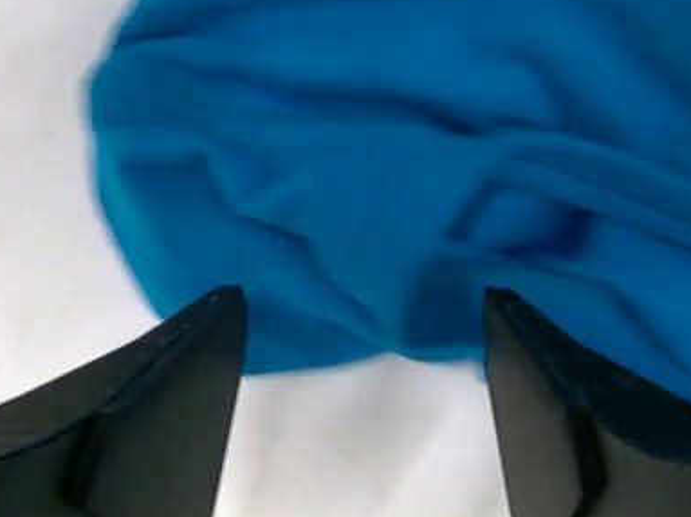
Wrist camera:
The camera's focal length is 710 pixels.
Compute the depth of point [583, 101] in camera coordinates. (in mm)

around 139 mm

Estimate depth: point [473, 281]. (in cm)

around 16.4 cm

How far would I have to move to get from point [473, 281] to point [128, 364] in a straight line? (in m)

around 0.087 m

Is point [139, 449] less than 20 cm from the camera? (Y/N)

Y

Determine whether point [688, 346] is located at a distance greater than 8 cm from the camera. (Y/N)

Y

